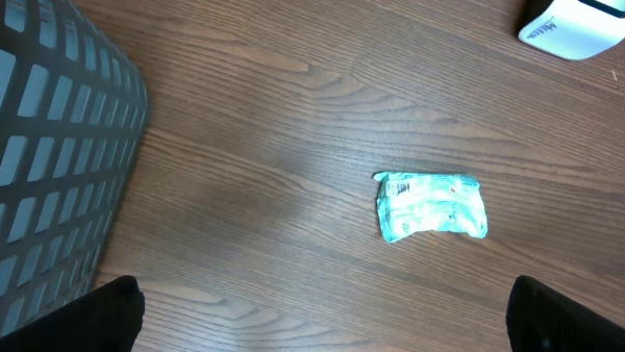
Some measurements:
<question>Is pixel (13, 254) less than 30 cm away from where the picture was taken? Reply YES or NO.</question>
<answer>YES</answer>
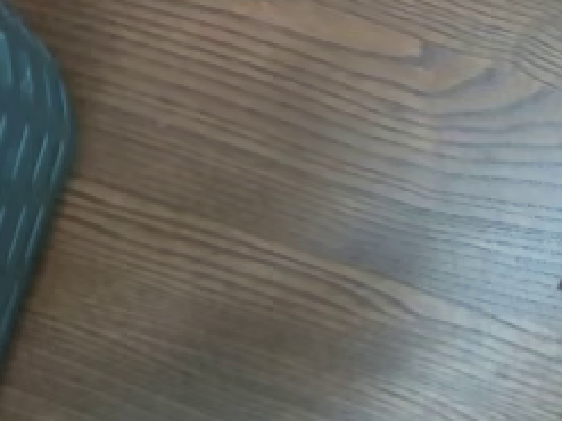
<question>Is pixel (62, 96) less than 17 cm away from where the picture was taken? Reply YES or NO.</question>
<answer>NO</answer>
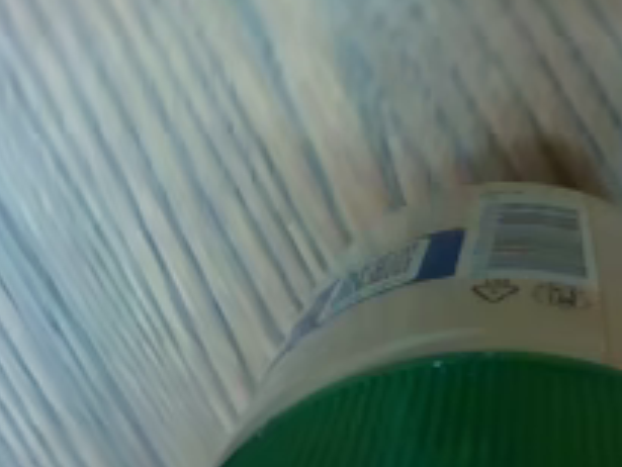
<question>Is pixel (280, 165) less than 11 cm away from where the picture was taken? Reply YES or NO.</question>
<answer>NO</answer>
